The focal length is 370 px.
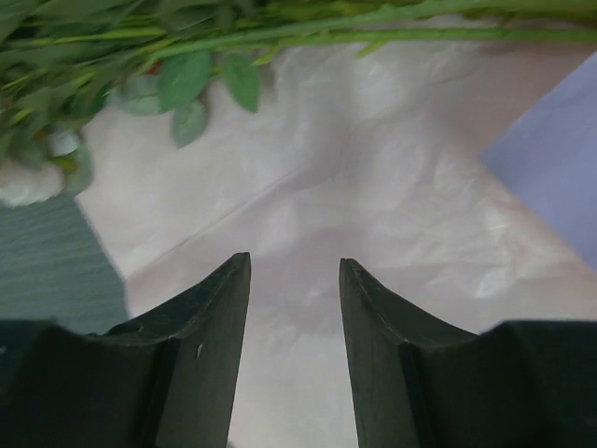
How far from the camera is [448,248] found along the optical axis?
19.6 cm

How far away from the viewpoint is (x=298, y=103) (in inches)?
7.69

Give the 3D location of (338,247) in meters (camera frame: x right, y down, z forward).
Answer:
(0.022, 0.014, 0.214)

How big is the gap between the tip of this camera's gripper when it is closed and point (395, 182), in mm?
80

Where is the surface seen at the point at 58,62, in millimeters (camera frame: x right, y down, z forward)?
(-122, -82, 183)

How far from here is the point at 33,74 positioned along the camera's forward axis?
0.593 ft

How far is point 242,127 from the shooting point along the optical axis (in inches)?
8.18

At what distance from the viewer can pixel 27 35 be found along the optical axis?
17.5 cm

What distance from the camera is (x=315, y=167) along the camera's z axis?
0.664ft

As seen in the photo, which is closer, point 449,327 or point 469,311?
point 449,327

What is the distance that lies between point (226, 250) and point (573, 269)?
7.60 inches

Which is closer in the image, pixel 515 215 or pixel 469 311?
pixel 515 215

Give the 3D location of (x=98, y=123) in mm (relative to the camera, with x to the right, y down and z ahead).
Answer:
(-132, -65, 237)

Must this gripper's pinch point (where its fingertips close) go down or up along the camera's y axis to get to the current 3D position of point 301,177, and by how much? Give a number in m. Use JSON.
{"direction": "up", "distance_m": 0.044}

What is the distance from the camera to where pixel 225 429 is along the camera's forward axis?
10.5cm

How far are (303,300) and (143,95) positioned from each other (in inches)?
5.95

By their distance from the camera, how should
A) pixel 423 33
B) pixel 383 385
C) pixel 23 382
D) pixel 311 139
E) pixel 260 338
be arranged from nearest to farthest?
pixel 23 382, pixel 383 385, pixel 423 33, pixel 311 139, pixel 260 338

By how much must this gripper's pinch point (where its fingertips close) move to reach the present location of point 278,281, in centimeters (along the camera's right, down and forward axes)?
(-1.1, 1.9, 8.2)

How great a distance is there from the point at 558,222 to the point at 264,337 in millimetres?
184

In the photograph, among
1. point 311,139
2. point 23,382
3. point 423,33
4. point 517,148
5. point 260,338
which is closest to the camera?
point 23,382

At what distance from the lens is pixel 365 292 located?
0.337 feet

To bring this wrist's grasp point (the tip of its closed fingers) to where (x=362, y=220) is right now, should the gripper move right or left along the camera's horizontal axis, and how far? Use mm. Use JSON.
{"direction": "right", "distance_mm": 38}

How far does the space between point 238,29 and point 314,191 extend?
0.295 ft

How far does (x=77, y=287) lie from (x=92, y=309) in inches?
0.84

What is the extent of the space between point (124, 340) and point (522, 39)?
19.4 centimetres

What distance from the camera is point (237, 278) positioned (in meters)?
0.12

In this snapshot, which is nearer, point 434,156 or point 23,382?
point 23,382
